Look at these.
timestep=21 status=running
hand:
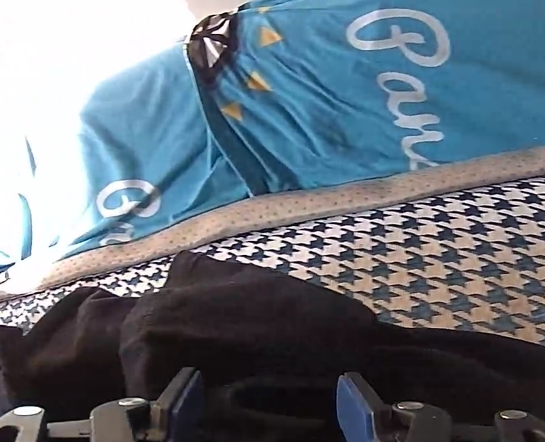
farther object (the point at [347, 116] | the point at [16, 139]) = The point at [16, 139]
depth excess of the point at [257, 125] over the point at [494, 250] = 11.5 centimeters
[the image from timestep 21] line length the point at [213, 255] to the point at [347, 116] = 16.6 centimeters
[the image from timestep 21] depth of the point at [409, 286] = 30.3 centimeters
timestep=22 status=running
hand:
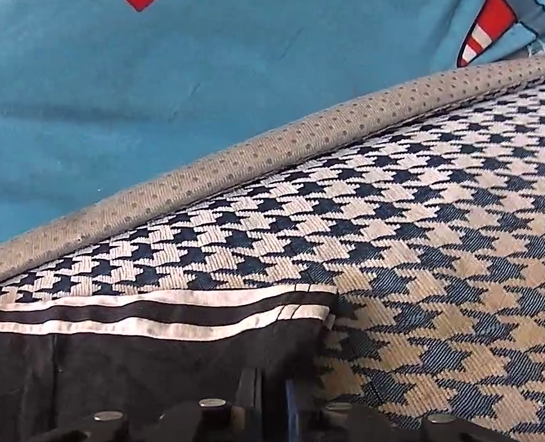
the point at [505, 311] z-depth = 17.5 centimeters
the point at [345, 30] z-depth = 32.3 centimeters
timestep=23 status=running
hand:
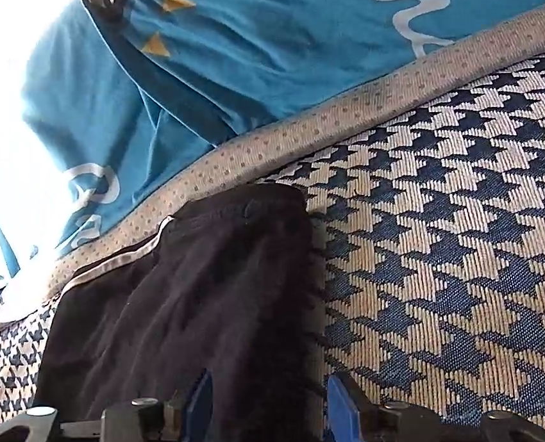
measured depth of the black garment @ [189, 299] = 21.6 centimeters
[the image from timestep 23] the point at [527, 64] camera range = 21.1 centimeters
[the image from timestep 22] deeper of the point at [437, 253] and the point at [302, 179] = The point at [302, 179]
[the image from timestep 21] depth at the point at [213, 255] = 41.5 centimeters
